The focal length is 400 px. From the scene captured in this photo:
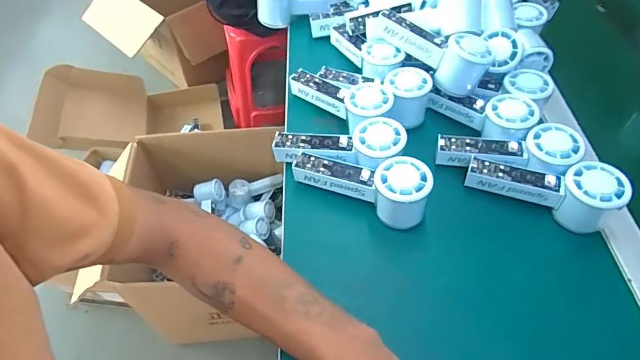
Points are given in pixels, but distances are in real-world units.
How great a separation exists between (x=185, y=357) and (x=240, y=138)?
585 millimetres

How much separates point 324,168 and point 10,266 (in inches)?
11.18

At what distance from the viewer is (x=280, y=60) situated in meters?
1.641

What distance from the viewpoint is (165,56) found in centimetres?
162.0

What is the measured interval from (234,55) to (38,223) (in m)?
1.138

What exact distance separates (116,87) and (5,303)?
134.4 cm

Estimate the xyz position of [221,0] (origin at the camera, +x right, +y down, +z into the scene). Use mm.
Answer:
(-267, -485, 1075)

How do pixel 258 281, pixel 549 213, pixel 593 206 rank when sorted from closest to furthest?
pixel 258 281 → pixel 593 206 → pixel 549 213

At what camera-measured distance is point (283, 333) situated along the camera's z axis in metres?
0.318

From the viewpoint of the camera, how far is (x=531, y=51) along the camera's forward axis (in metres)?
0.537

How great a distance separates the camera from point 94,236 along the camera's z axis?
0.964 ft

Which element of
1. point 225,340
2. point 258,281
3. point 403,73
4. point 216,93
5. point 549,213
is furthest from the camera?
point 216,93

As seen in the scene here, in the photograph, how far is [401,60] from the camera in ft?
1.706

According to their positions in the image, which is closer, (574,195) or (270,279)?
(270,279)

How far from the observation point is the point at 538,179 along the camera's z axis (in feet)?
1.399

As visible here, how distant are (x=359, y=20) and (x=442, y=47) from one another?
140 mm

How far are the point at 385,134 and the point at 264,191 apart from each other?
0.669 metres

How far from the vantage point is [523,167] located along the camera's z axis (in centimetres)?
43.7

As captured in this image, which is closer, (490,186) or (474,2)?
(490,186)

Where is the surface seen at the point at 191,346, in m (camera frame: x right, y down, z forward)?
(-0.338, 0.438, 1.042)

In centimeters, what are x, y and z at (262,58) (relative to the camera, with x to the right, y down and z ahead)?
(-24.3, -51.4, 168.1)

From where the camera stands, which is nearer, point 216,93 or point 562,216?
point 562,216

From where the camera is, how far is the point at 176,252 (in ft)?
1.180
